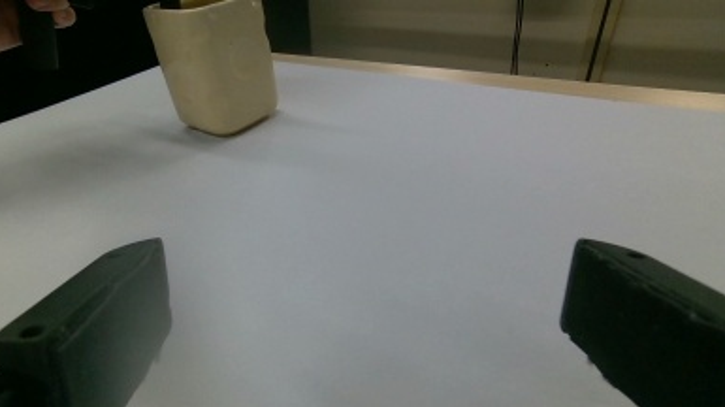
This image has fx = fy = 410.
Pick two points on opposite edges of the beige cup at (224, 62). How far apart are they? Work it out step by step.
Physical size ~ 9.5 cm
Endpoints: (165, 74), (270, 54)
Apparent size = sqrt((270 - 165)**2 + (74 - 54)**2) = 107 px
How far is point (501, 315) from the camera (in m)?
0.185
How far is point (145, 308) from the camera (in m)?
0.078
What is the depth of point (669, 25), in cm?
110.5
